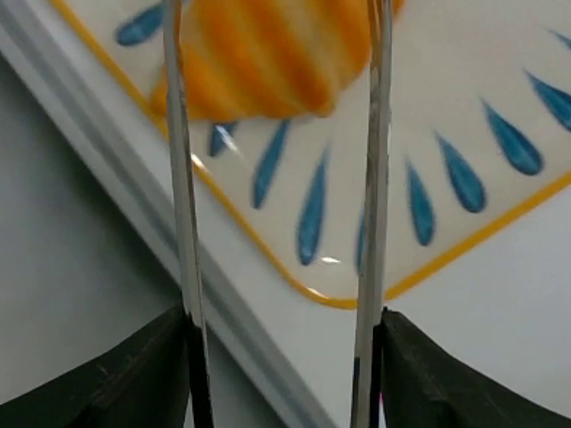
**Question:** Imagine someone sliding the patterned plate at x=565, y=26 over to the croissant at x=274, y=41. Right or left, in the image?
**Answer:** Left.

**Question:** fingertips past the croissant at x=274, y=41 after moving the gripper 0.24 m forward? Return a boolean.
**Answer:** True

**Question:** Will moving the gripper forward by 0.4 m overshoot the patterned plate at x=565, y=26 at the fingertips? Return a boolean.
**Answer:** True

